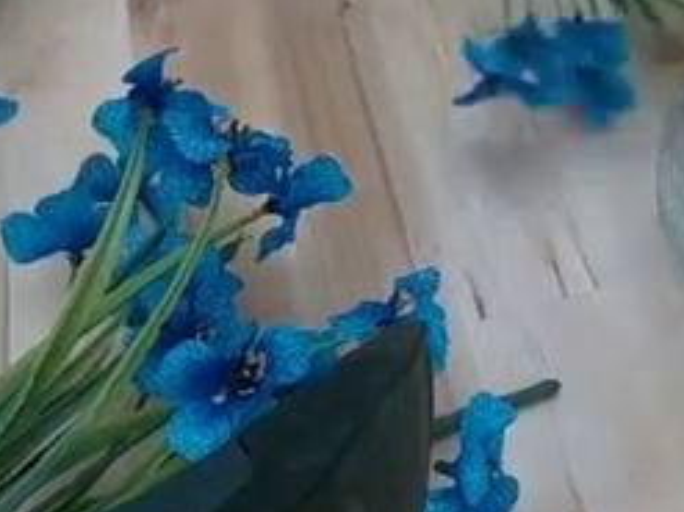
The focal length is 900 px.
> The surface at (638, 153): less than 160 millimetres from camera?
No.
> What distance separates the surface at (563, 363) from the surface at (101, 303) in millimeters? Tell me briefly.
Best guess: 128 millimetres.
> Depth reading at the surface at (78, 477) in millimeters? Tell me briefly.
That's 232 millimetres.
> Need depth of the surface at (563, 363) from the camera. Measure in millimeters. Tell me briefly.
That's 264 millimetres.
